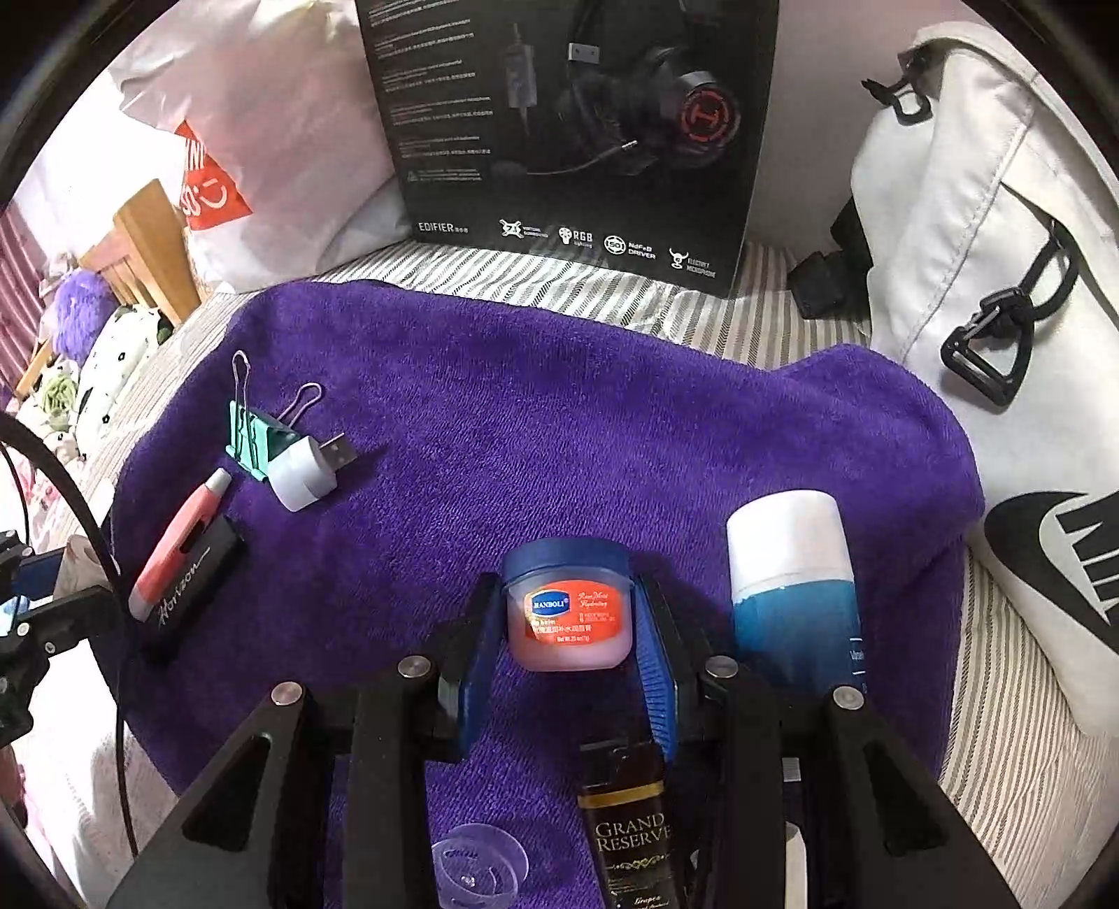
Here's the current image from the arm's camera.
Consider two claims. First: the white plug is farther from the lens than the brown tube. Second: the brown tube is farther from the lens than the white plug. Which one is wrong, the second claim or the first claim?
The second claim
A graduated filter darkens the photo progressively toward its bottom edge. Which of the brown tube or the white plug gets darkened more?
The brown tube
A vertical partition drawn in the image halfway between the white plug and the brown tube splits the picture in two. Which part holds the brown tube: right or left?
Right
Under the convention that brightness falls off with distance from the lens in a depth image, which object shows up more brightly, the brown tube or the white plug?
The brown tube
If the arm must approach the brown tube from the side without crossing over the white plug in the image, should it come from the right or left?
Right
